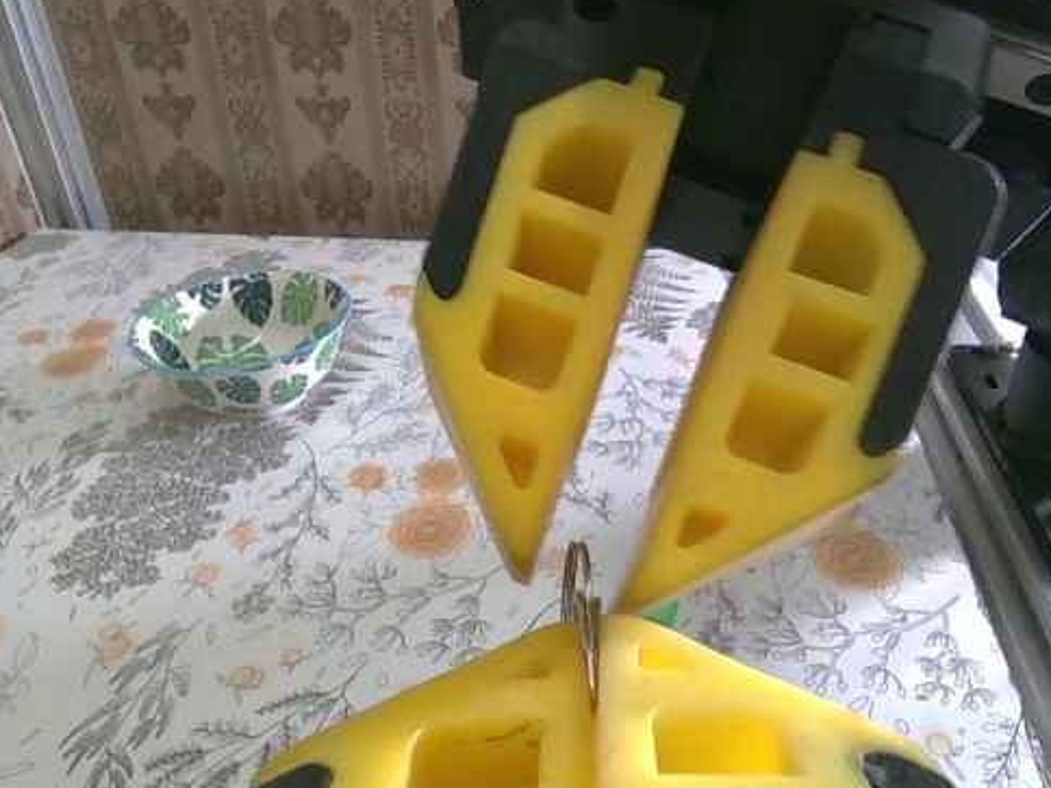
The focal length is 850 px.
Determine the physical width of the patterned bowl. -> ~11.5 cm.
